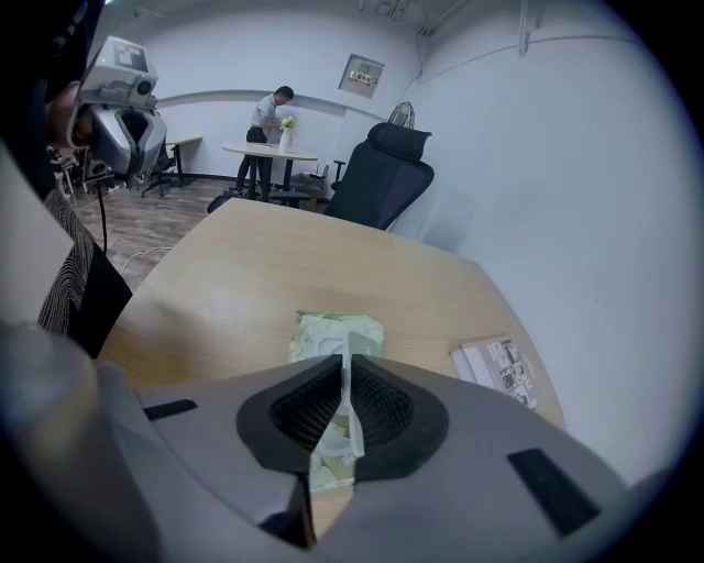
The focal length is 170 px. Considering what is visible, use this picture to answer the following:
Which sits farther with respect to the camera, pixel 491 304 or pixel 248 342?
pixel 491 304

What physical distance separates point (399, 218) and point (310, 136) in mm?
1871

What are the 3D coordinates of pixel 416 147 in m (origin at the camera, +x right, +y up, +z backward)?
(0.293, 0.563, -0.598)

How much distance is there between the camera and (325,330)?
0.17m

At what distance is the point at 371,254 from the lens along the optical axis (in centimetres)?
40.9

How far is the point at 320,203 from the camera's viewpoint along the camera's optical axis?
2.50m

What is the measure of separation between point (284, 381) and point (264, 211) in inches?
17.90

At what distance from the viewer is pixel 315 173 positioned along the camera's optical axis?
7.576 ft

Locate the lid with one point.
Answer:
[353, 429]

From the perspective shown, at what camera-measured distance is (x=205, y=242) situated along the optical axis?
268mm

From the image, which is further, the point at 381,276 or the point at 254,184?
the point at 254,184

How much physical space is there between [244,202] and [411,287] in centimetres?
50.8

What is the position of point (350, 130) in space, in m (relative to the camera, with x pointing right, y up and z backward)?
(0.009, 2.115, -1.965)

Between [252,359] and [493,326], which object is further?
[493,326]

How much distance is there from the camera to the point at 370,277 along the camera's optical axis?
34.2 centimetres

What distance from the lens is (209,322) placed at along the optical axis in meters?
0.18

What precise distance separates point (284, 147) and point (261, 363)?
5.995 feet

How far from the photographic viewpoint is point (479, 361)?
220mm
